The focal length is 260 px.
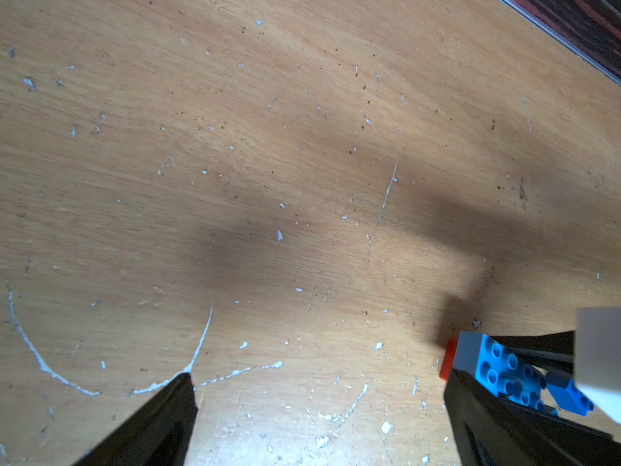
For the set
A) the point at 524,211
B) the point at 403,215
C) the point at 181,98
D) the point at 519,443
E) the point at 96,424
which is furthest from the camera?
the point at 524,211

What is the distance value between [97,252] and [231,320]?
8.4 cm

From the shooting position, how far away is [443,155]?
0.833 ft

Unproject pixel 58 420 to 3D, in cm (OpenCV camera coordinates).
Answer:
(-12.7, 8.9, 13.4)

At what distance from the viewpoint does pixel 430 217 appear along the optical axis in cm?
23.5

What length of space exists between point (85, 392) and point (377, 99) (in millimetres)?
282

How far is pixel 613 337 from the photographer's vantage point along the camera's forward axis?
85 millimetres

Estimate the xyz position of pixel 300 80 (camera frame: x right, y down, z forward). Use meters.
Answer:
(-0.007, -0.117, 0.216)

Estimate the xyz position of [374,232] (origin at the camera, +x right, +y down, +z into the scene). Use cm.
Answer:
(5.3, -0.1, 21.3)

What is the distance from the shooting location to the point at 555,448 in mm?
58

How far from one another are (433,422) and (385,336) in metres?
0.075

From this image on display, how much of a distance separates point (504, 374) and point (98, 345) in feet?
0.799

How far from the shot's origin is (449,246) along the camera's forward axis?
23.6 centimetres

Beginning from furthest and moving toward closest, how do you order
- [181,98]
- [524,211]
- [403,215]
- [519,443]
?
[524,211] > [403,215] > [181,98] > [519,443]

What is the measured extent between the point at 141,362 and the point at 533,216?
37.6 cm

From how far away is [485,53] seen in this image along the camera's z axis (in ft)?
1.014

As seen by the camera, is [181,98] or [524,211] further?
[524,211]

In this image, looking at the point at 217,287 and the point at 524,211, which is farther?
the point at 524,211

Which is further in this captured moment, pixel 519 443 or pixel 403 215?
pixel 403 215

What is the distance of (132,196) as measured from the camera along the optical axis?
16.2cm

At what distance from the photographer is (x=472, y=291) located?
23.6 cm

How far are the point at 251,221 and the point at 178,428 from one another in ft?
0.382

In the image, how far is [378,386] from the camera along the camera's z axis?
192 mm
